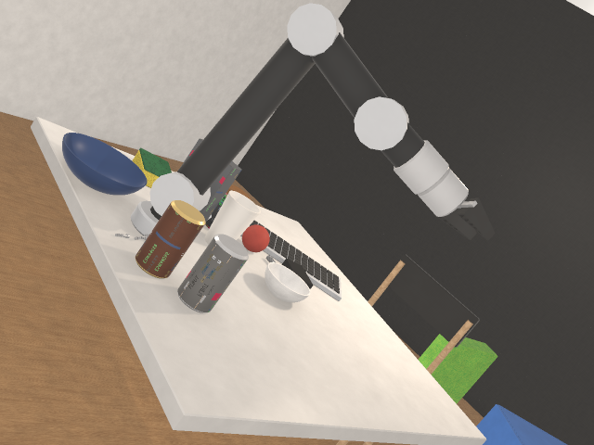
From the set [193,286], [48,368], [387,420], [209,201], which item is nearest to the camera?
[193,286]

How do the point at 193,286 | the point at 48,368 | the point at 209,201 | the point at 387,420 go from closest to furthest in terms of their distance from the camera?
the point at 193,286
the point at 387,420
the point at 209,201
the point at 48,368

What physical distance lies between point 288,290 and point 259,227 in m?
0.208

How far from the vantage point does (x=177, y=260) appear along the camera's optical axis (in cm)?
111.8

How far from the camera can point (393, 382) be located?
1.367m

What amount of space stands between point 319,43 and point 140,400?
168.0cm

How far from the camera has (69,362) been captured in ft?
7.613

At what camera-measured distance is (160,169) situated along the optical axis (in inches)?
58.24

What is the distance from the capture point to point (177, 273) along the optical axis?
1.182 m

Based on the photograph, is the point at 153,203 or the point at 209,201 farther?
the point at 209,201

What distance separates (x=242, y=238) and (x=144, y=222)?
12.40 inches

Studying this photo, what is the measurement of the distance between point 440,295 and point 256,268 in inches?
59.28

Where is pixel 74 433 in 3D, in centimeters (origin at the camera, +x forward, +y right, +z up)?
(205.1, -67.7, -64.3)

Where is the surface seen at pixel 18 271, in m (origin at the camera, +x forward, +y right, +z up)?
(2.594, -1.074, -0.188)

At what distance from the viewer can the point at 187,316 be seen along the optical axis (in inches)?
42.04

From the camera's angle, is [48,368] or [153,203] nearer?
[153,203]

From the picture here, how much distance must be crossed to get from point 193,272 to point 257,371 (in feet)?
0.625

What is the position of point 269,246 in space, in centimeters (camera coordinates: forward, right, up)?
(156.6, -6.4, -5.5)

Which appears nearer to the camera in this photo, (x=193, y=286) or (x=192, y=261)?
(x=193, y=286)

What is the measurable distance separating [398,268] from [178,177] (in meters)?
1.804

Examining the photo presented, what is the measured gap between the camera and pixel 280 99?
1176 millimetres

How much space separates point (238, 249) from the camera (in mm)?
1094

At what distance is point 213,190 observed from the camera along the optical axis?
4.302 ft
